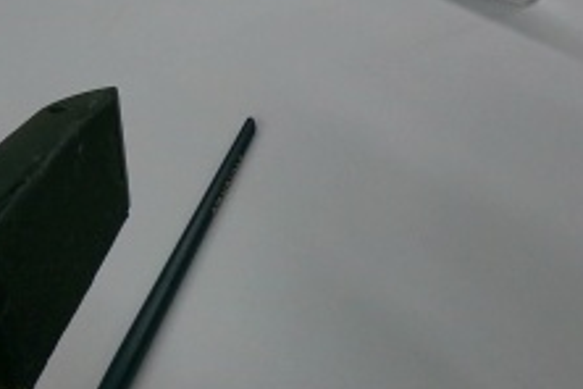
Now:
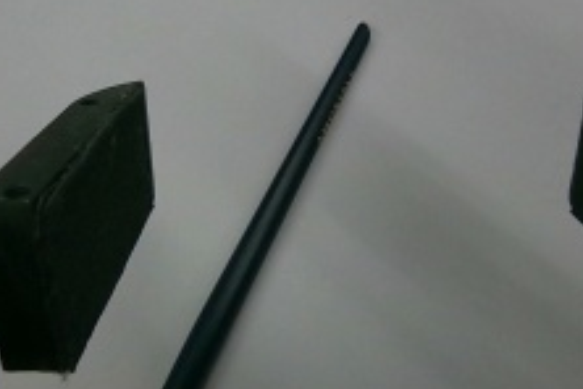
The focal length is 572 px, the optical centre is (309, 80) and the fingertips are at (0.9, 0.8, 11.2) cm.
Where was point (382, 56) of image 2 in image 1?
[266, 143]
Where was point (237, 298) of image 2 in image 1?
[145, 341]
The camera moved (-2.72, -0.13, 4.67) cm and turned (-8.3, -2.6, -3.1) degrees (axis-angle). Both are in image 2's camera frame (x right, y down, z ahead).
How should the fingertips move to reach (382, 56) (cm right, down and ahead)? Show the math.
Match in image 1: (266, 143)
Lens distortion: small
Corrected for the turn = (266, 143) rotated by (8.3, 2.6, 3.1) degrees = (291, 58)
Parallax in x = 291 - 382 = -91 px
Pixels from centre = 291 - 309 = -18 px
Depth = (focal length * move right - pixels from centre * move ahead) / parallax = (572 * (-2.72) - (-18) * 4.67) / (-91) = (-1555.84 - (-84.06)) / (-91) = -1471.78 / (-91) = 16.2 cm
Right of the camera = (x - centre x) * depth / focal length = (382 - 309) * 16.2 / 572 = 2.1 cm
Down from the camera = (y - centre y) * depth / focal length = (56 - 80) * 16.2 / 572 = -0.7 cm
Offset = (right, down, depth) - fingertips = (2.1, -0.7, 16.2) - (0.9, 0.8, 11.2) = (1.2, -1.5, 5.0) cm
Between the fingers? no
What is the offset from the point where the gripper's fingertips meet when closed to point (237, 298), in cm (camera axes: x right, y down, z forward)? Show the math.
Match in image 1: (145, 341)
Lens distortion: small
Corrected for the turn = (145, 341) rotated by (8.3, 2.6, 3.1) degrees = (170, 236)
Parallax in x = 170 - 237 = -67 px
Pixels from centre = 170 - 309 = -139 px
Depth = (focal length * move right - pixels from centre * move ahead) / parallax = (572 * (-2.72) - (-139) * 4.67) / (-67) = (-1555.84 - (-649.13)) / (-67) = -906.71 / (-67) = 13.5 cm
Right of the camera = (x - centre x) * depth / focal length = (237 - 309) * 13.5 / 572 = -1.7 cm
Down from the camera = (y - centre y) * depth / focal length = (298 - 80) * 13.5 / 572 = 5.1 cm
Offset = (right, down, depth) - fingertips = (-1.7, 5.1, 13.5) - (0.9, 0.8, 11.2) = (-2.6, 4.3, 2.3) cm
Between the fingers? no
